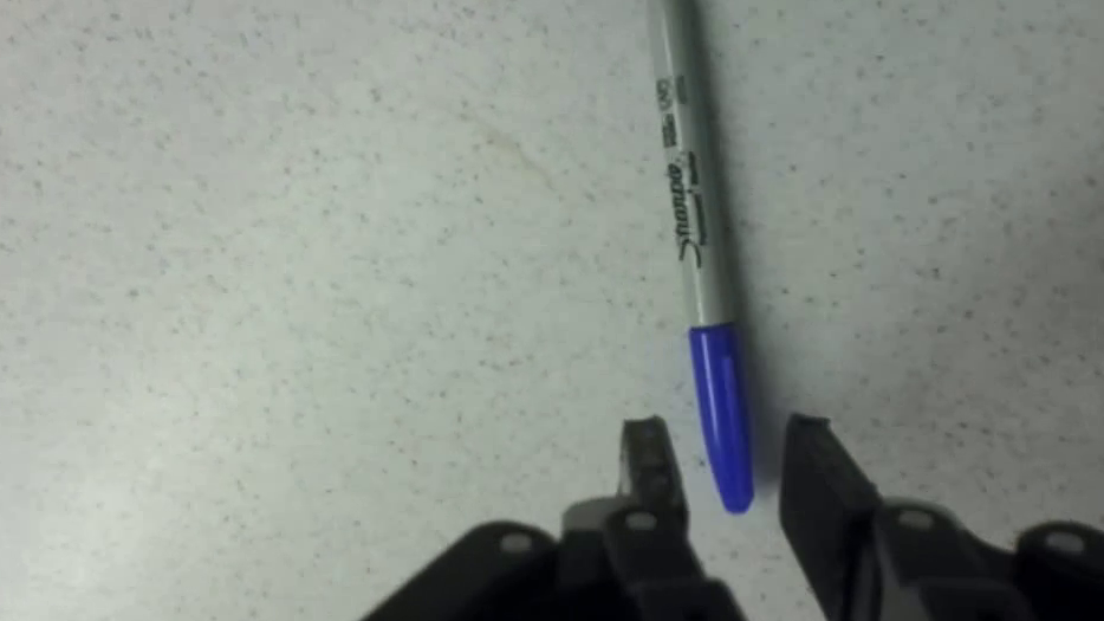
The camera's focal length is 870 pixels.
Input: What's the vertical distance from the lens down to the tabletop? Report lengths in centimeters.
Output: The lens's height over the tabletop is 23.5 centimetres.
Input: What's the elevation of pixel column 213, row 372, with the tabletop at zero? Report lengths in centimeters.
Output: Pixel column 213, row 372 is 0.0 centimetres above the tabletop.
